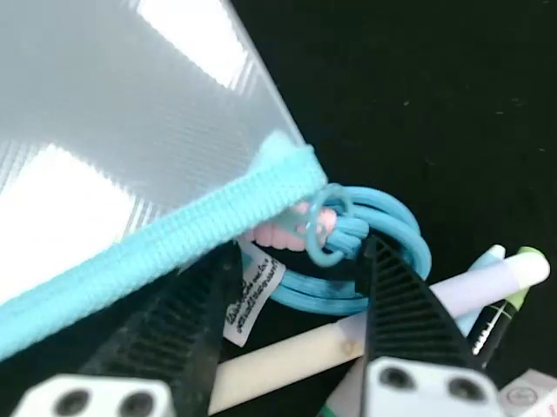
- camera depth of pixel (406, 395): 73 mm.
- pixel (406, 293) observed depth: 103 mm.
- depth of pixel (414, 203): 149 mm.
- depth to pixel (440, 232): 151 mm.
